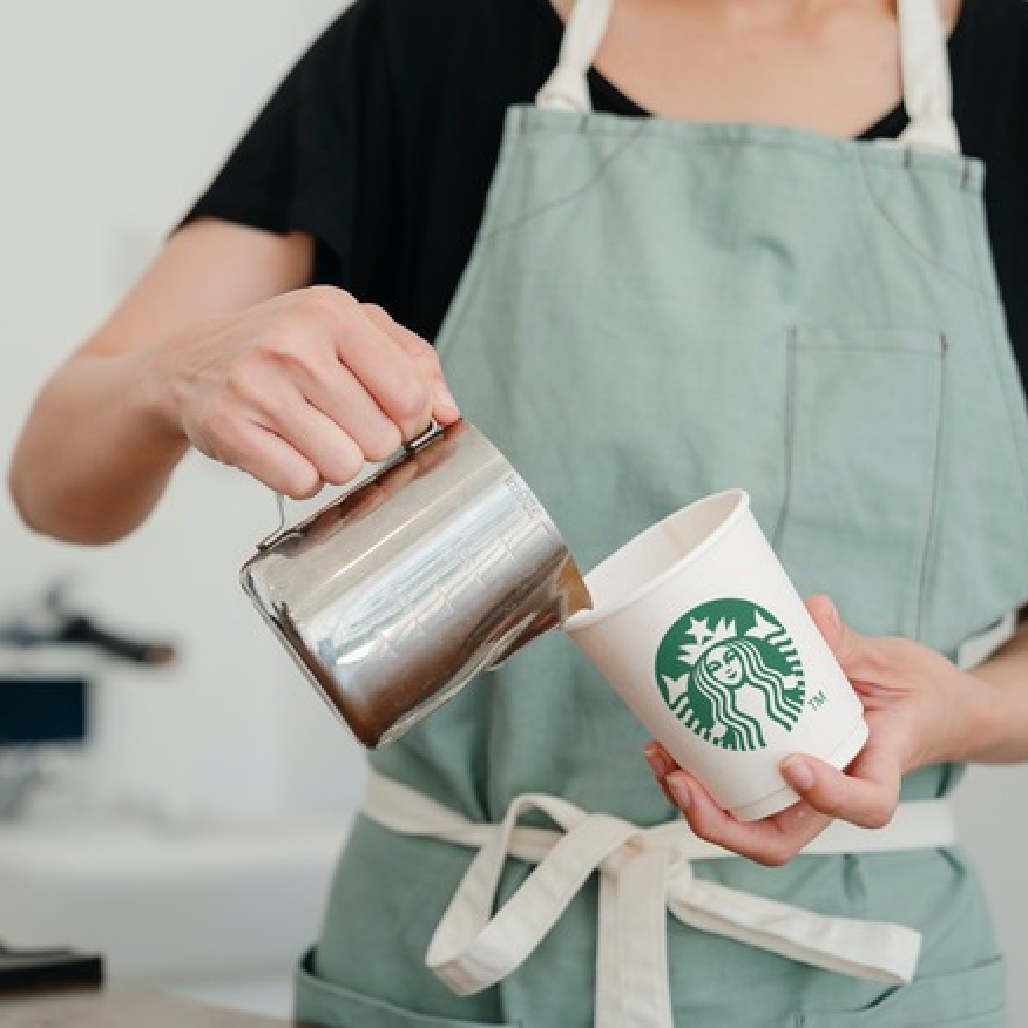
Looking at this photo, what's the depth of the stainless steel milk pitcher?
A) 237.0 cm
B) 53.1 cm
C) 112.2 cm
D) 500.8 cm
C
The point at <686, 346> and the point at <341, 407>: which one is nearer to the camera?
A) the point at <341, 407>
B) the point at <686, 346>
A
I wonder if the white paper cup is further away from the camera than the point at <794, 524>.
A) No
B) Yes
A
